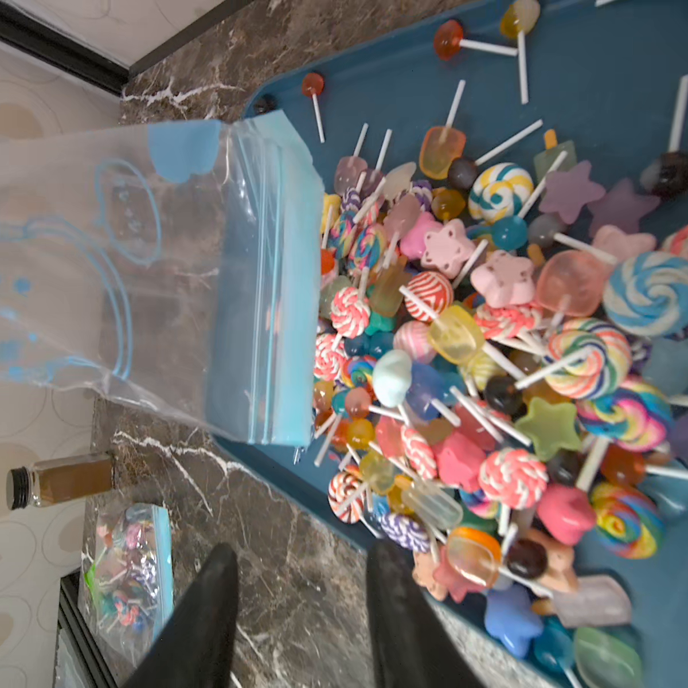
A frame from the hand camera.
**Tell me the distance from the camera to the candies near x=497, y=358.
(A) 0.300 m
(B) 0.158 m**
B

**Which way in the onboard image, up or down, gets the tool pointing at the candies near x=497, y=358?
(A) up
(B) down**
A

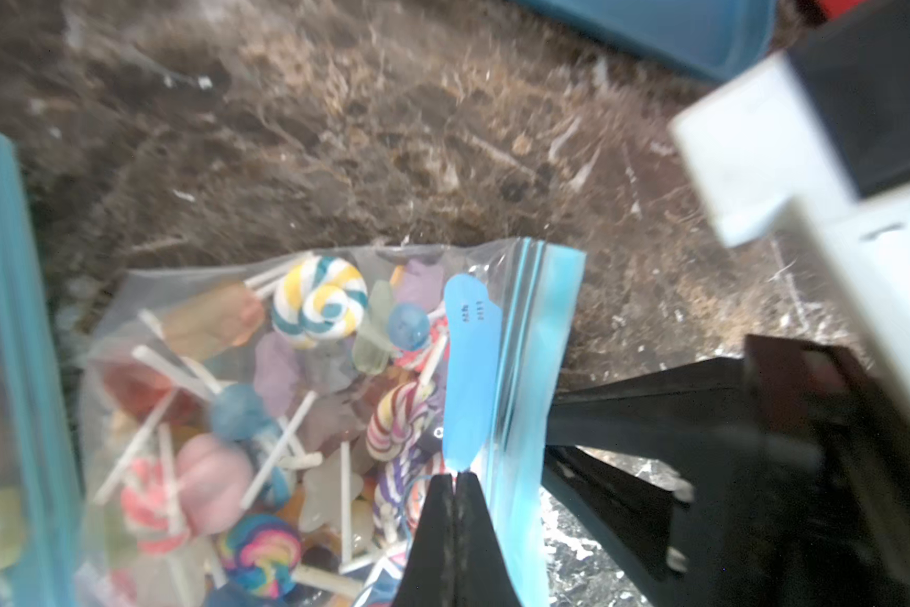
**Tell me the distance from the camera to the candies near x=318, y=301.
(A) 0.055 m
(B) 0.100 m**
B

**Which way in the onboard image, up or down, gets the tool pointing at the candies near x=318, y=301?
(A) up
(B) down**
A

